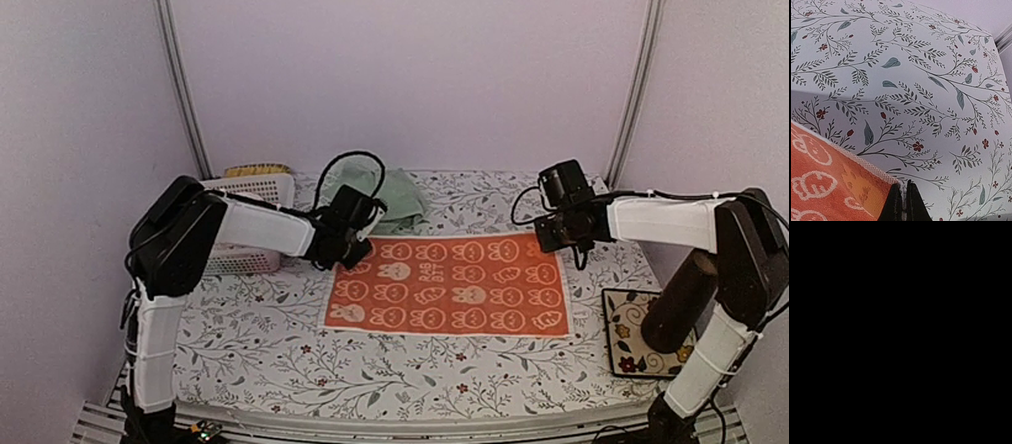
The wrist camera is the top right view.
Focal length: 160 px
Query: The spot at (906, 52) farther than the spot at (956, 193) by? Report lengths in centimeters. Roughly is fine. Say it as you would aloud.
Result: five centimetres
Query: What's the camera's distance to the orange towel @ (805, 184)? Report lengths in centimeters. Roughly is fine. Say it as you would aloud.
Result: fifteen centimetres
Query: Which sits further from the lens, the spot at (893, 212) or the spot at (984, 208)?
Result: the spot at (984, 208)
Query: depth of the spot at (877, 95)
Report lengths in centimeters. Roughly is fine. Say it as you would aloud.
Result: twenty-two centimetres
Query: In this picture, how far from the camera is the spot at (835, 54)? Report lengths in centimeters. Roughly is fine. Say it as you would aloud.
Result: twenty-two centimetres
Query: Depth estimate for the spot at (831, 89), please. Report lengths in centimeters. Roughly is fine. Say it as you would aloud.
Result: twenty centimetres
